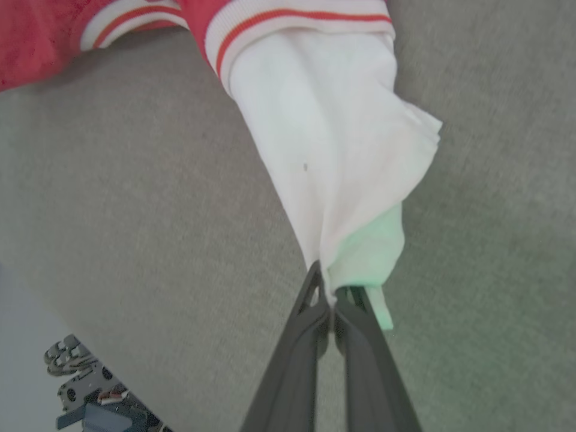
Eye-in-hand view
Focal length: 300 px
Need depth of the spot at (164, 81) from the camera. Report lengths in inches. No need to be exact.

8 inches

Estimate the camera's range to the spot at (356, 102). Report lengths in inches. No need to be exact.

4 inches

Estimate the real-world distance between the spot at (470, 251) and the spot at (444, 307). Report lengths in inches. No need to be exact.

1 inch

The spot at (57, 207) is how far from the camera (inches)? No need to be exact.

10 inches

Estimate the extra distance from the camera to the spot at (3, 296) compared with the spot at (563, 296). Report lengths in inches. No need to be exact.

8 inches

